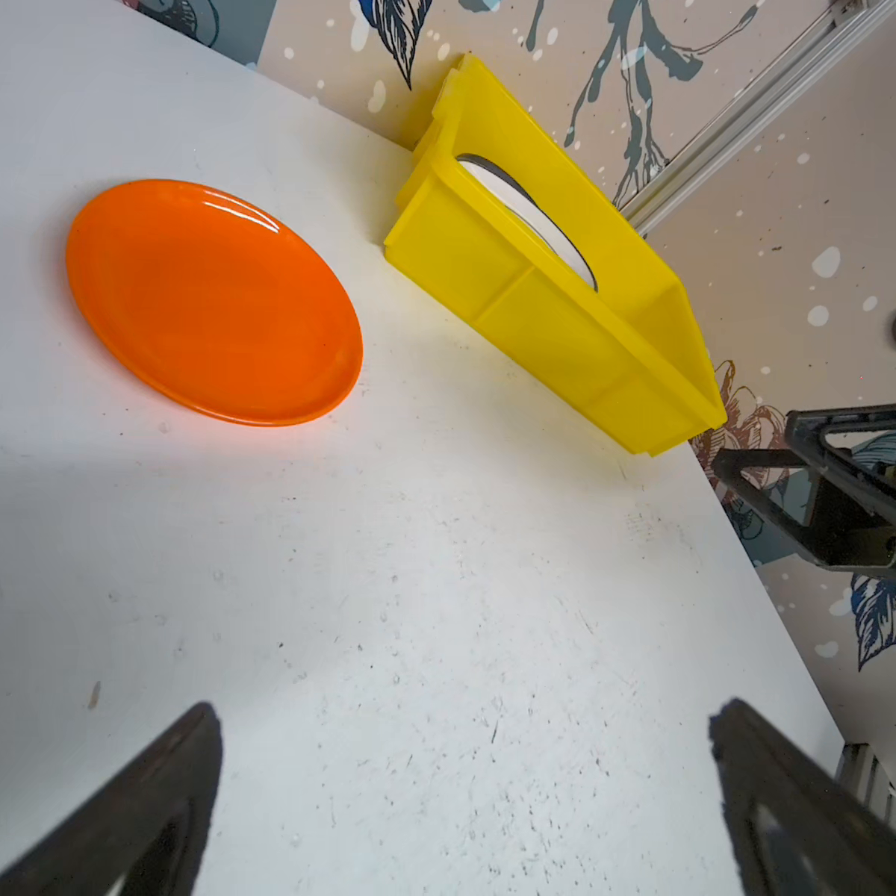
Lateral alignment with the yellow plastic bin near x=611, y=346: which direction should the gripper move?

Right.

To avoid a collision with the orange plate near x=212, y=300, should the gripper sidestep left or right?

Right.

Is the yellow plastic bin near x=611, y=346 supposed to come closer to the camera or go farther from the camera to get to the orange plate near x=212, y=300?

Closer.

